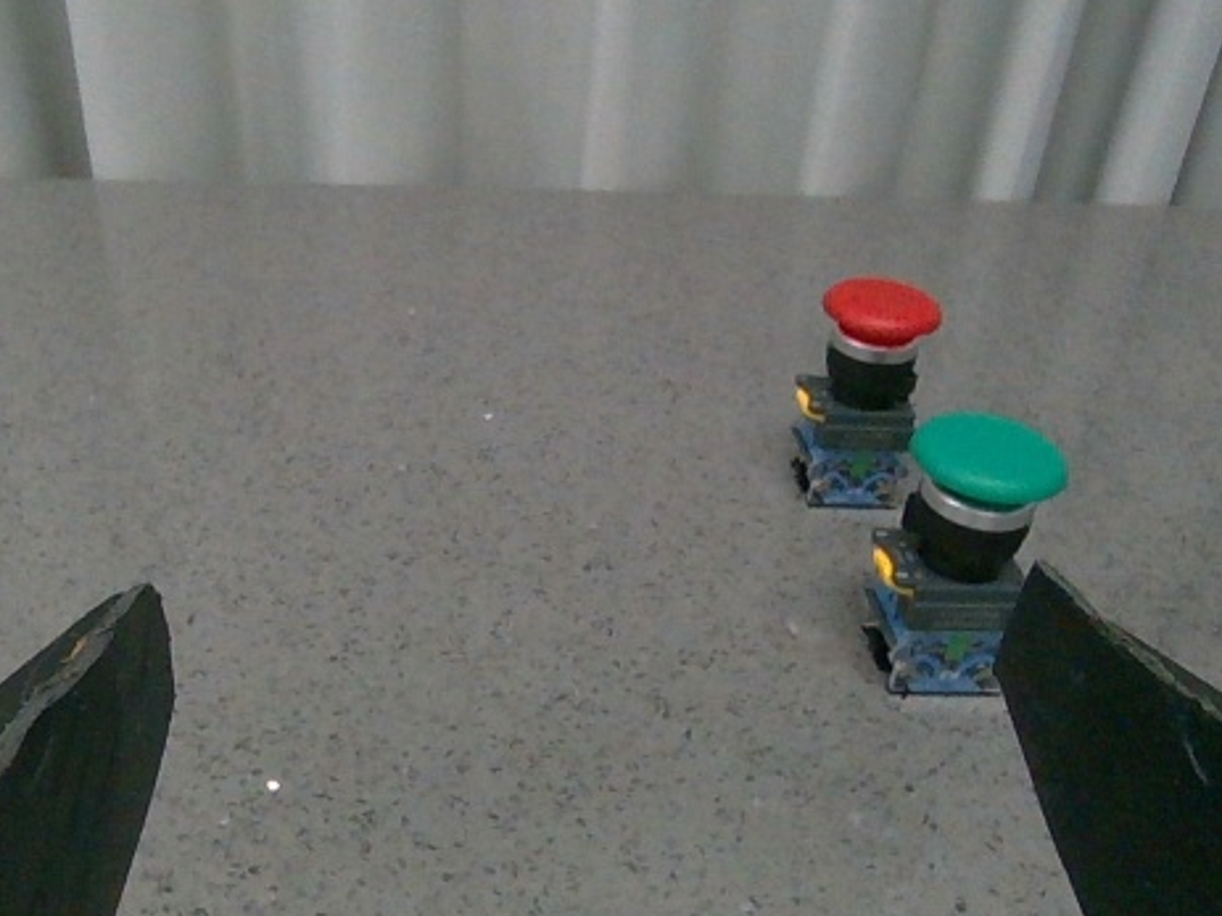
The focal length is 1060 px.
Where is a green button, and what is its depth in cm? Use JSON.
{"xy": [988, 460], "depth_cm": 26.6}
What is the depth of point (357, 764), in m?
0.27
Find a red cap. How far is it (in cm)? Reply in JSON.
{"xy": [877, 310], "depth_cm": 34.5}
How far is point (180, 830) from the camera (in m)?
0.26
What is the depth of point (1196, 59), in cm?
62.3
